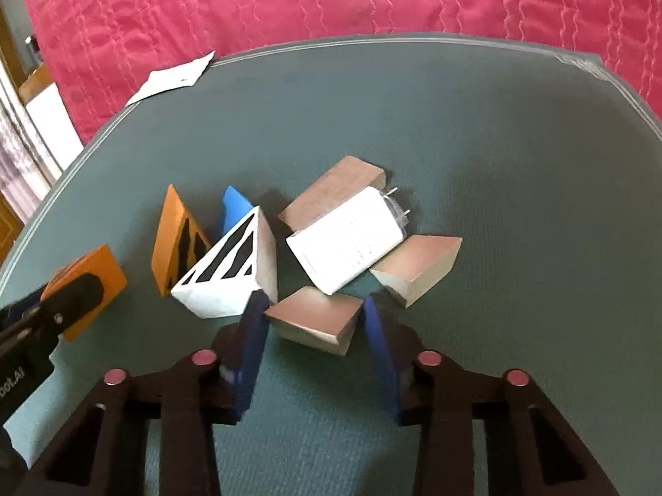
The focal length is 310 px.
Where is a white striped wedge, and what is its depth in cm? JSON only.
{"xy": [230, 271], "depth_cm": 12.1}
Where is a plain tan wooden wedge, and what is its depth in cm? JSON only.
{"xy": [314, 321], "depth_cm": 11.4}
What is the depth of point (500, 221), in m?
0.144
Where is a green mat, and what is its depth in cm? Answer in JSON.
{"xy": [512, 183], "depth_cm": 15.8}
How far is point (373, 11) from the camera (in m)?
0.354
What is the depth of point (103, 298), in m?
0.136
